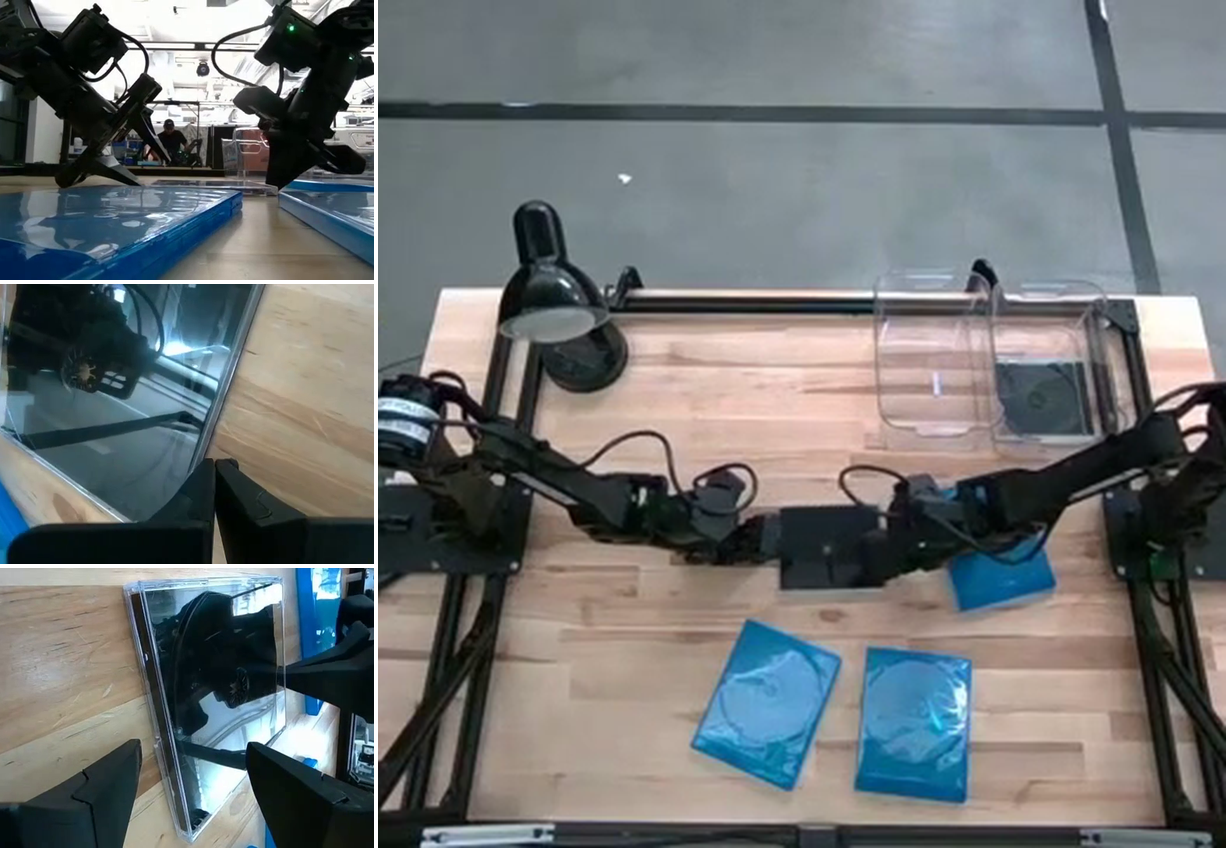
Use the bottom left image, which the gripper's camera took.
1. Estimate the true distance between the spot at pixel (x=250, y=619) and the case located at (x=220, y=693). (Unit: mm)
63 mm.
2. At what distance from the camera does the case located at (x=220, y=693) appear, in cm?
15 cm.
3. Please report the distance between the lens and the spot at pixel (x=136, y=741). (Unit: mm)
102 mm.
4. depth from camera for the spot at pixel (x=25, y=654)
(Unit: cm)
8 cm.
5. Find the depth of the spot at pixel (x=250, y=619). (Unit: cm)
18 cm.
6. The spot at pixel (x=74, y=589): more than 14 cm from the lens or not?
No.
